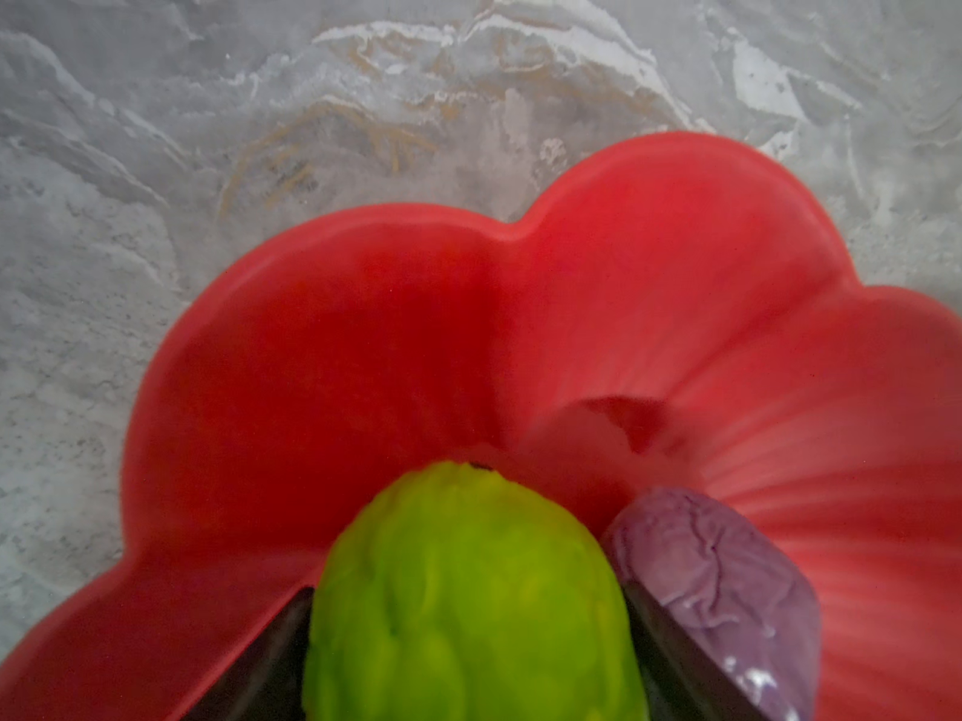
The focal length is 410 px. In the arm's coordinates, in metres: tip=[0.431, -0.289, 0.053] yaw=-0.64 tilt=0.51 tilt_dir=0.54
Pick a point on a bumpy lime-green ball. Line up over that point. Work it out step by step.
Bumpy lime-green ball: pixel (469, 621)
Spot straight below the gripper: (440, 544)
Error right in the image ≈ -0.006 m (measured parallel to the ground, though from here the point appears right of the landing spot)
Error up in the image ≈ 0.014 m (measured parallel to the ground, though from here the point appears below the landing spot)
Image right, in the arm's axes = (cos(yaw), sin(yaw)) = (cos(-0.64), sin(-0.64)) = (0.802, -0.597)
Image up, in the arm's axes = (-sin(yaw), cos(yaw)) = (0.597, 0.802)
Move = error right × image right + error up × image up = -0.006 × (0.802, -0.597) + 0.014 × (0.597, 0.802) = (0.004, 0.015) m
Goal = tip + move = (0.431, -0.289) + (0.004, 0.015) = (0.435, -0.274) m
Distance to move = √(0.004² + 0.015²) = 0.016 m
Lined up before moving (within 0.02 m)? 0.016 < 0.02, so yes
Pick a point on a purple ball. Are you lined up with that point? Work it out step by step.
Purple ball: pixel (679, 542)
Spot straight below the gripper: (440, 544)
Error right in the image ≈ 0.050 m
Error up in the image ≈ 0.013 m
Image right, in the arm's axes = (cos(yaw), sin(yaw)) = (cos(-0.64), sin(-0.64)) = (0.802, -0.597)
Image up, in the arm's axes = (-sin(yaw), cos(yaw)) = (0.597, 0.802)
Move = error right × image right + error up × image up = 0.050 × (0.802, -0.597) + 0.013 × (0.597, 0.802) = (0.048, -0.019) m
Goal = tip + move = (0.431, -0.289) + (0.048, -0.019) = (0.479, -0.308) m
Distance to move = √(0.048² + (-0.019)²) = 0.052 m
Lined up (within 0.02 m)? 0.052 ≥ 0.02, so no
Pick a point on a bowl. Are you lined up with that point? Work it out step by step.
Bowl: pixel (622, 343)
Spot straight below the gripper: (440, 544)
Error right in the image ≈ 0.051 m
Error up in the image ≈ 0.059 m
Image right, in the arm's axes = (cos(yaw), sin(yaw)) = (cos(-0.64), sin(-0.64)) = (0.802, -0.597)
Image up, in the arm's axes = (-sin(yaw), cos(yaw)) = (0.597, 0.802)
Move = error right × image right + error up × image up = 0.051 × (0.802, -0.597) + 0.059 × (0.597, 0.802) = (0.076, 0.017) m
Goal = tip + move = (0.431, -0.289) + (0.076, 0.017) = (0.507, -0.272) m
Distance to move = √(0.076² + 0.017²) = 0.078 m
Lined up (within 0.02 m)? 0.078 ≥ 0.02, so no
